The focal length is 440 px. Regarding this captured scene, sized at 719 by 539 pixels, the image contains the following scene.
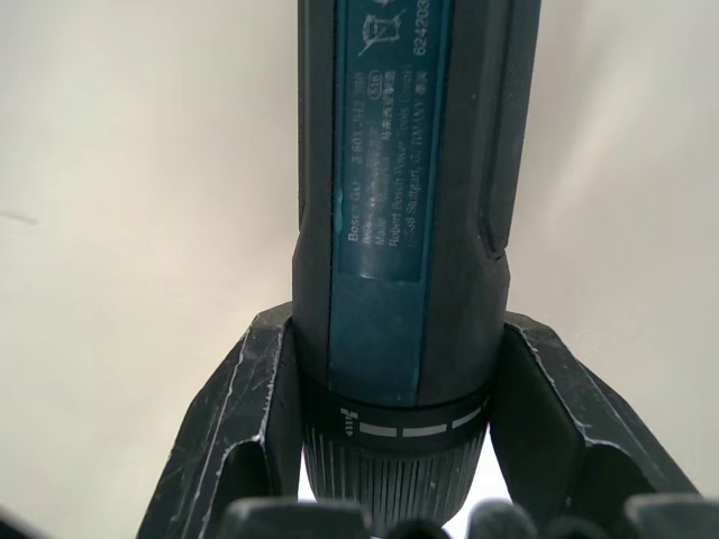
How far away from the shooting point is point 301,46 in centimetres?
6.4

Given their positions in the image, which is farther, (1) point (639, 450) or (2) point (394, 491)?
(2) point (394, 491)

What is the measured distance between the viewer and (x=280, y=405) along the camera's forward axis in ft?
0.22

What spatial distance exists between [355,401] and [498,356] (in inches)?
1.04

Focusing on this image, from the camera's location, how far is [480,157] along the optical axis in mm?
62

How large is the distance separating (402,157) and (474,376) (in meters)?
0.04

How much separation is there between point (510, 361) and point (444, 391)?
0.01 metres

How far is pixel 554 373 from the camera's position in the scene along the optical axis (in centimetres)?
6.7

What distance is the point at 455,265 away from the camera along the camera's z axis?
6.5cm

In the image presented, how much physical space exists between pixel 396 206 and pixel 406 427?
3.7 cm

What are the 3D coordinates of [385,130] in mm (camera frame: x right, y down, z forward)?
(4, -19, 60)

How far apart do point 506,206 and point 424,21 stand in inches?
1.10

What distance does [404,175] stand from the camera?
0.200 ft

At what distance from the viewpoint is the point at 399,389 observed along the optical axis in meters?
0.07

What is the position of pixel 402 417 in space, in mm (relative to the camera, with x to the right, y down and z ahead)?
(7, 24, 72)

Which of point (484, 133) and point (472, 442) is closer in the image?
point (484, 133)

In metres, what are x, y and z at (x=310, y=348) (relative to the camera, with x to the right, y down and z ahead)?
(-0.008, 0.013, 0.075)

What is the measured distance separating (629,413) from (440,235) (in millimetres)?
37

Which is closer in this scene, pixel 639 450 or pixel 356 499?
pixel 639 450

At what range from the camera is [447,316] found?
0.219ft

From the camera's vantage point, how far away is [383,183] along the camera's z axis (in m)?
0.06
